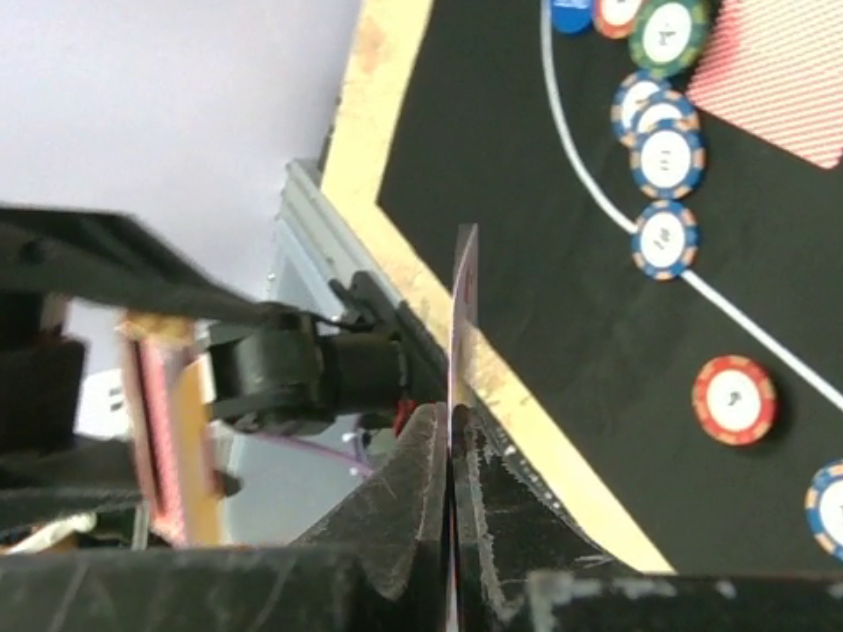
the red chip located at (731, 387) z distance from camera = 34.2 cm
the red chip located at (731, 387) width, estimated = 3.8 cm
